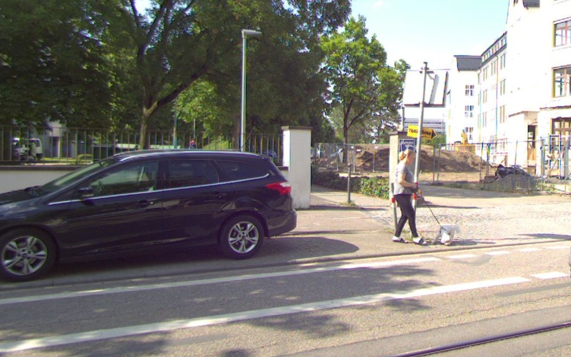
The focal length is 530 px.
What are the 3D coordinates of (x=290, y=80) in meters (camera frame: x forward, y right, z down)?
(18.78, 0.21, -3.27)

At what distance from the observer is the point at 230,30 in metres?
17.3

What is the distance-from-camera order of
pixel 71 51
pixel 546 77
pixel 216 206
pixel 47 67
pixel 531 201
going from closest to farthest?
1. pixel 216 206
2. pixel 531 201
3. pixel 71 51
4. pixel 47 67
5. pixel 546 77

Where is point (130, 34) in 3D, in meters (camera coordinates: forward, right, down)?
(17.97, -4.80, -4.41)

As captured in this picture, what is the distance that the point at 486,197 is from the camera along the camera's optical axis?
51.8 feet

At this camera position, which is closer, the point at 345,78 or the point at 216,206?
the point at 216,206

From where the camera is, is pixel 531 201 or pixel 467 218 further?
pixel 531 201

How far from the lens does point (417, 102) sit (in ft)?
31.2

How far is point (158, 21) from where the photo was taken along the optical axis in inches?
731

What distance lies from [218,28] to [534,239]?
14143 mm

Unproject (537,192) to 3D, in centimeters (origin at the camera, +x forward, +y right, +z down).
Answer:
(1754, 881, 50)

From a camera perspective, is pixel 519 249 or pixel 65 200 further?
pixel 519 249

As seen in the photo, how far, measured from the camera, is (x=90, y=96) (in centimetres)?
1874

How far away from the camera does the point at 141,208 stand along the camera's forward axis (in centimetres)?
734

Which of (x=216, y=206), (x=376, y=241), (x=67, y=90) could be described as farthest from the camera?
(x=67, y=90)

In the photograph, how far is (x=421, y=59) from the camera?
9.51m

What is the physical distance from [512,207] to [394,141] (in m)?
3.62

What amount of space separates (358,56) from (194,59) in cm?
2178

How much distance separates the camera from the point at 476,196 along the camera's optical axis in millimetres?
15924

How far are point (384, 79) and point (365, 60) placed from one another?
2.31 meters

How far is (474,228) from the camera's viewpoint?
34.0 ft

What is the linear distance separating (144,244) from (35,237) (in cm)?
120

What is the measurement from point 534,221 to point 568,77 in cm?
3995
